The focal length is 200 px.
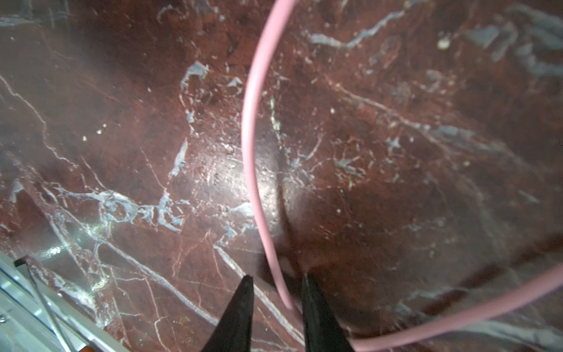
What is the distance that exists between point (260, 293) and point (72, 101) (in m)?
0.152

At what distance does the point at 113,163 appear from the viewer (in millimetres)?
119

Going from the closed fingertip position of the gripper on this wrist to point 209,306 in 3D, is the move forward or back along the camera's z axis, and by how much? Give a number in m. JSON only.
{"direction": "forward", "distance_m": 0.028}

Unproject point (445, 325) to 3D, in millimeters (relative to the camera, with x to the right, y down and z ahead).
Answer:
(69, 59, 81)

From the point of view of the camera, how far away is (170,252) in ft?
0.401

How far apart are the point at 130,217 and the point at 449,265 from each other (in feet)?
0.548

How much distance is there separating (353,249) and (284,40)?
0.276 feet

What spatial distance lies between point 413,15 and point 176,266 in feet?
0.519

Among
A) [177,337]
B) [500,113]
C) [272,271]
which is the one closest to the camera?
[500,113]

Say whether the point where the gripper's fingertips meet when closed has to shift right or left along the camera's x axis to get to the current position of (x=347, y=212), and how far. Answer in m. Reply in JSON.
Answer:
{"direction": "right", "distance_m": 0.031}

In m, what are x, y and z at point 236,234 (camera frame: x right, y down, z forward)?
(-0.021, 0.030, 0.103)

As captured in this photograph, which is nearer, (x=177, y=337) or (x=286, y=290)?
(x=286, y=290)

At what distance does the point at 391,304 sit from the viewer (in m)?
0.086

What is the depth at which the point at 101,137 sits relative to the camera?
11.7 centimetres

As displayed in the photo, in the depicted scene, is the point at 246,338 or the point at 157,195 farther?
the point at 157,195

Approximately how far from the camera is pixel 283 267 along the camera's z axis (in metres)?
0.099

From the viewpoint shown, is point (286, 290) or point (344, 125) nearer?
point (344, 125)

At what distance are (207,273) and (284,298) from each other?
0.155 feet

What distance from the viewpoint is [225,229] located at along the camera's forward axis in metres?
0.105

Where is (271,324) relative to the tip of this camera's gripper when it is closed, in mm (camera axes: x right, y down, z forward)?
(-2, 29, 16)

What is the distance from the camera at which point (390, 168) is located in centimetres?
7.4

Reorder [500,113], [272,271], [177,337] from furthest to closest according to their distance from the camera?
[177,337] → [272,271] → [500,113]

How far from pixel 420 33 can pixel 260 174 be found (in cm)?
7.3

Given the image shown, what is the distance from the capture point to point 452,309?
79 mm

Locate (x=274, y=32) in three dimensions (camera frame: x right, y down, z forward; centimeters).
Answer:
(-0.1, -5.0, 7.5)

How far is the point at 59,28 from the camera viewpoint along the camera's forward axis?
10.8cm

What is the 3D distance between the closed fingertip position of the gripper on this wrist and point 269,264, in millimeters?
9
